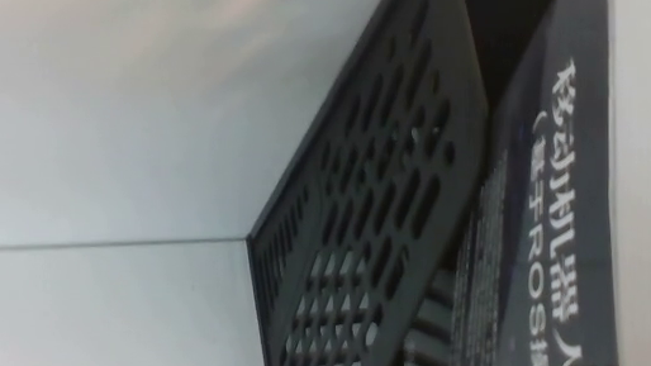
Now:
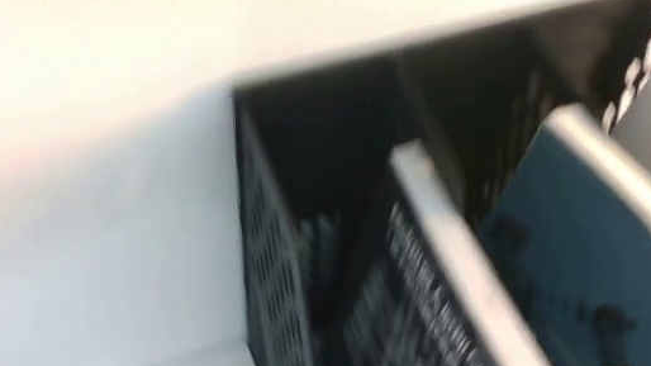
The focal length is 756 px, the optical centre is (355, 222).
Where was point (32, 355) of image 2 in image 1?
out of view
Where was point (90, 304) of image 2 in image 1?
[88, 156]
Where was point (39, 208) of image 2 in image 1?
[85, 5]
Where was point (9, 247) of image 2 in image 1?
[20, 47]
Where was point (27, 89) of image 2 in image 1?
out of view
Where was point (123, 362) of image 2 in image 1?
[93, 235]
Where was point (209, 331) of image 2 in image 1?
[207, 228]
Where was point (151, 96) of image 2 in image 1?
out of view
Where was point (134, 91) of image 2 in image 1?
out of view
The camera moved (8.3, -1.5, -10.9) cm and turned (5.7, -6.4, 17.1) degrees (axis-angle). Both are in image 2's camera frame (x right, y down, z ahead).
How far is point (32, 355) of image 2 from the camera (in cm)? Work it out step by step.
Same point in image 1: out of view, so can't triangulate
Depth ≈ 49.4 cm
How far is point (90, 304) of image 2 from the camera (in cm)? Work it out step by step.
Same point in image 1: (88, 156)
Lens distortion: small
Without the rotation = (88, 156) rotated by (-5.7, 6.4, -17.1) degrees = (182, 298)
Disparity in x = 182 - 90 = 92 px
Pixels from centre = 182 - 355 = -173 px
Depth = (focal length · move right - pixels from centre · move ahead) / disparity = (756 · 8.3 - (-173) · (-10.9)) / 92 = (6274.8 - 1885.7) / 92 = 4389.1 / 92 = 47.7 cm
